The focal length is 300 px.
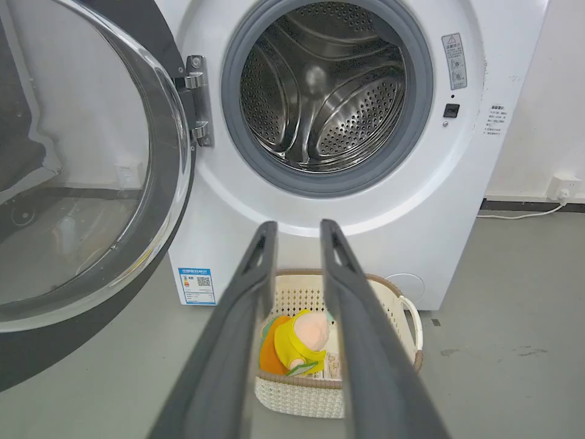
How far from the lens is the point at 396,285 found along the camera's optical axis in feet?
2.130

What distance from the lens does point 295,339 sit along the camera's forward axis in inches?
20.27

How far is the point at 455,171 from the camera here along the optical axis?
50.5 centimetres

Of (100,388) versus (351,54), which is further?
(351,54)

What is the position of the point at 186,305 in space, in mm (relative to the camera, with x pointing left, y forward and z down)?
(258, 742, 210)

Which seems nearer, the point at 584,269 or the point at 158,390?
the point at 158,390

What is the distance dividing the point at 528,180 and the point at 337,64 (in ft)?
2.895

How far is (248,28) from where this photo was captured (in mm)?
426

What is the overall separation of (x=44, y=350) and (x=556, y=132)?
1446 mm

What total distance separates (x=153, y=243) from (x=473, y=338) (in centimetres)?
69.9

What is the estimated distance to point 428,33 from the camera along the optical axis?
0.415 meters

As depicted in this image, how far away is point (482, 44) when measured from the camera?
40.3 centimetres

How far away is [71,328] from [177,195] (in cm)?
20.4

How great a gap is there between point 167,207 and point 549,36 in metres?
1.176

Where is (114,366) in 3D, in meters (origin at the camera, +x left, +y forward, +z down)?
(0.359, 0.613, 0.296)

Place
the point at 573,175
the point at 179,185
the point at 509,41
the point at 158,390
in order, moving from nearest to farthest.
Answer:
the point at 179,185 → the point at 509,41 → the point at 158,390 → the point at 573,175

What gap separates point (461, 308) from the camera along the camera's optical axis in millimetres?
741

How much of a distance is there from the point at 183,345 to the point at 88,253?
0.370m

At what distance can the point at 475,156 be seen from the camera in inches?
19.20

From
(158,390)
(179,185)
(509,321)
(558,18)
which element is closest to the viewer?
(179,185)

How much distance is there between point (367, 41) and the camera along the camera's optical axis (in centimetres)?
73.5

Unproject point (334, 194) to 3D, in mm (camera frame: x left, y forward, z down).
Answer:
(-79, 561, -47)
